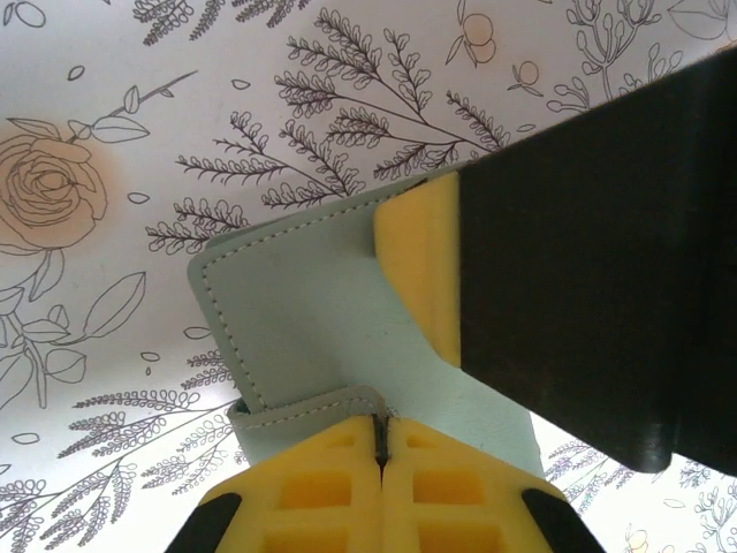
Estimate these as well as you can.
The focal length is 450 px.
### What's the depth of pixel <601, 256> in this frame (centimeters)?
6.1

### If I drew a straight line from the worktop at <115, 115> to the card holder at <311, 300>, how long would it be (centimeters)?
6.4

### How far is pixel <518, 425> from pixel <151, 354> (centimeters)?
9.4

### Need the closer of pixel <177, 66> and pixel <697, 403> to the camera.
pixel <697, 403>

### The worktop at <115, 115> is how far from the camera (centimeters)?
10.5

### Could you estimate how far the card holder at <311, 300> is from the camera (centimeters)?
9.6

